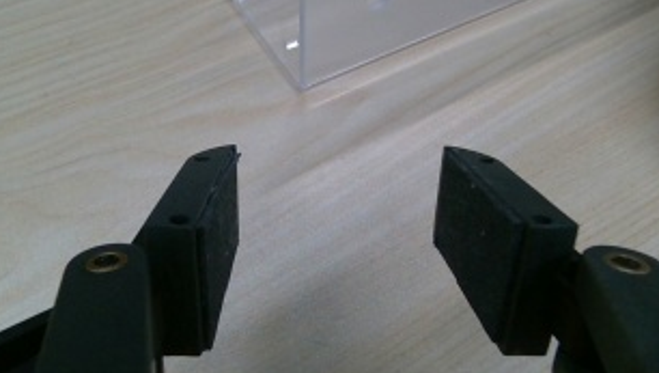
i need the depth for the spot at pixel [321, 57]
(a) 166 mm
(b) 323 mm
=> a
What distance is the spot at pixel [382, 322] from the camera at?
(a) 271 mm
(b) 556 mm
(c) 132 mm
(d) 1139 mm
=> c
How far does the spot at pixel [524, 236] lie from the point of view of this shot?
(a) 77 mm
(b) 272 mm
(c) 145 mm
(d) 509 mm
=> a
